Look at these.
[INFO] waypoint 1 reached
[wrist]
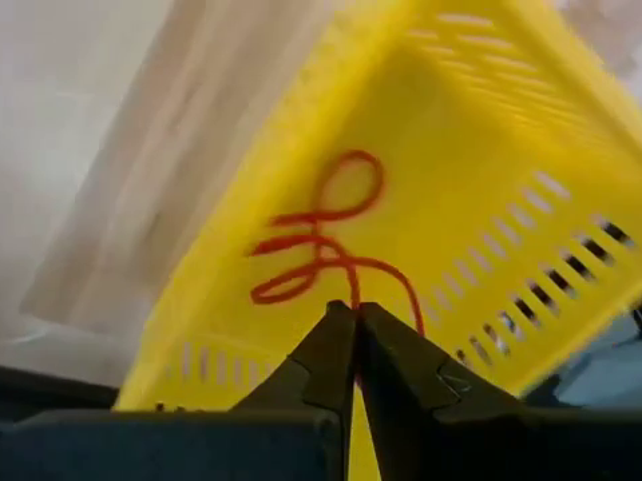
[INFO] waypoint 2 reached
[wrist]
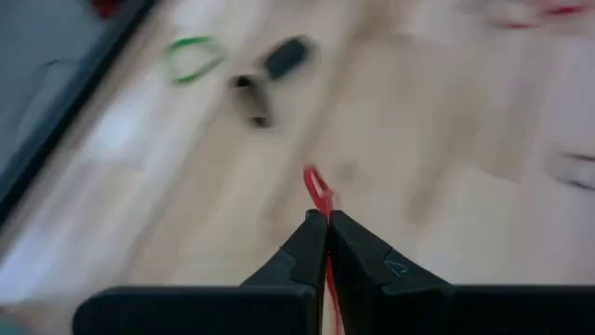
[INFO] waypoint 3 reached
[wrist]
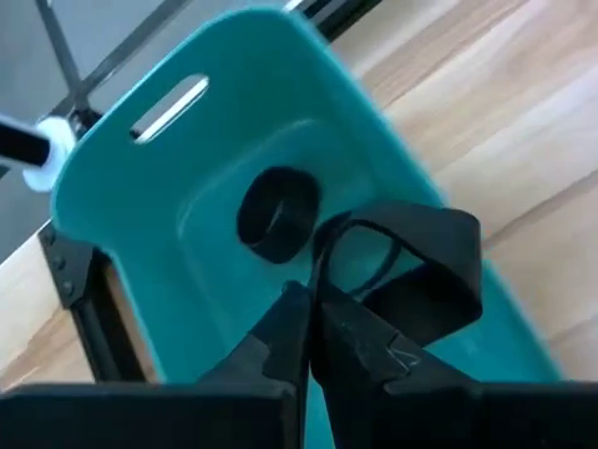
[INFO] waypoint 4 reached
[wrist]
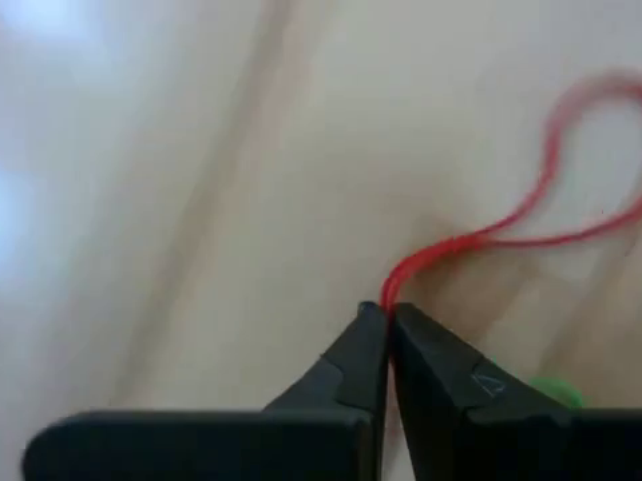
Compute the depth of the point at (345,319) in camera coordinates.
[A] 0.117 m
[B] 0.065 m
[A]
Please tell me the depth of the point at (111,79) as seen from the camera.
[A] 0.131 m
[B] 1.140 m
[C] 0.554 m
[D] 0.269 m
[A]
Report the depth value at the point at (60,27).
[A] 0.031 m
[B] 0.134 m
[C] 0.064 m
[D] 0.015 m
[B]
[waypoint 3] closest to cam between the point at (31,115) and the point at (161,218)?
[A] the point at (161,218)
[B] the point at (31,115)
[A]
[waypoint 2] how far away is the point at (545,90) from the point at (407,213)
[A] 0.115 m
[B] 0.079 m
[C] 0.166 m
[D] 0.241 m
[C]
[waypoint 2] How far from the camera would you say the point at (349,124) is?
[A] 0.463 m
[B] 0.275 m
[B]
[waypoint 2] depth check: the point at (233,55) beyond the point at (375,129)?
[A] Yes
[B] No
[A]
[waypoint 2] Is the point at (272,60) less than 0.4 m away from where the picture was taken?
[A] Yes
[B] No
[A]
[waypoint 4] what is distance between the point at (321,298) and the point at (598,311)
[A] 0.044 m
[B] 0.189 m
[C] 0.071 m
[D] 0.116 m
[C]
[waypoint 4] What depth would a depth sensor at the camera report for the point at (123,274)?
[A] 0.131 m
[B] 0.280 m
[A]
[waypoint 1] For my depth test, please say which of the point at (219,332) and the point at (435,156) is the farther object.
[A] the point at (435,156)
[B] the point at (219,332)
[B]
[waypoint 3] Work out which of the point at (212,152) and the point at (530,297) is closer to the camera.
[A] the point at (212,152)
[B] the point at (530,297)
[B]
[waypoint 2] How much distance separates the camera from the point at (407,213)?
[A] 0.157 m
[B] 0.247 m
[B]
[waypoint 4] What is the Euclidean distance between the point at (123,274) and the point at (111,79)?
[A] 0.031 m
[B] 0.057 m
[B]
